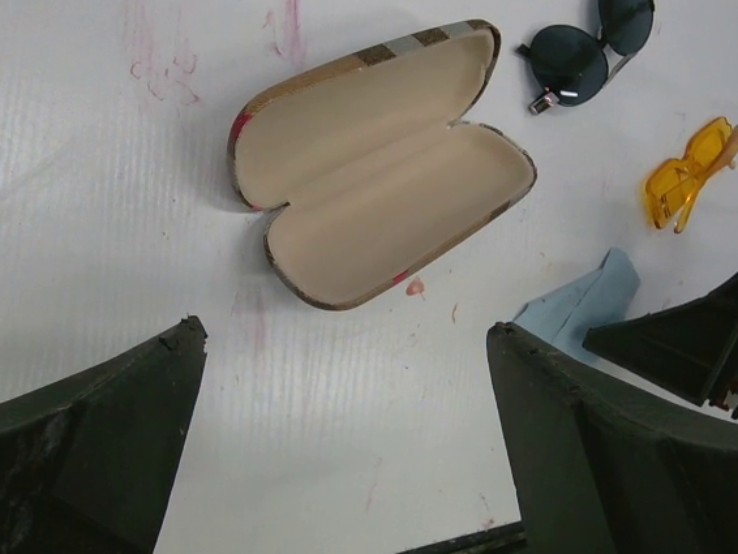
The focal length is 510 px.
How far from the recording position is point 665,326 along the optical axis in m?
0.323

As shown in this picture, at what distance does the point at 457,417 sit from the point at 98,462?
0.257 m

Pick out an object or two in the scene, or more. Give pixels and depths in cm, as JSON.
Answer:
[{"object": "open plaid tan-lined case", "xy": [380, 166], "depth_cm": 27.7}]

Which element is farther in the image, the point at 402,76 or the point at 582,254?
the point at 582,254

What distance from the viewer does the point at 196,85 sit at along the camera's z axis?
22.6cm

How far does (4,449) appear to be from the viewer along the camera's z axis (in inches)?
2.66

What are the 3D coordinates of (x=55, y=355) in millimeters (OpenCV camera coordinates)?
(-126, 31, 204)

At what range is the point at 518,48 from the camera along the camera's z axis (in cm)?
32.6

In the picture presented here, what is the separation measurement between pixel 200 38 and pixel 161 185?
6.9cm

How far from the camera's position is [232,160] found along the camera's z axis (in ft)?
0.668

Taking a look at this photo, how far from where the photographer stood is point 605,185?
0.386 m

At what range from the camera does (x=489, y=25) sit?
249mm

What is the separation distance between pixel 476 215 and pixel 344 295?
0.084 meters

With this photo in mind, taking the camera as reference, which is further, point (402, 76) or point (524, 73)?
point (524, 73)

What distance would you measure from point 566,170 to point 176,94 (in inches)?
10.44

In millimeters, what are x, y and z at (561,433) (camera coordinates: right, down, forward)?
(36, 29, 96)

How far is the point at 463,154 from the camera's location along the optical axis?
0.290 m

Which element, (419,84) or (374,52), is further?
(419,84)
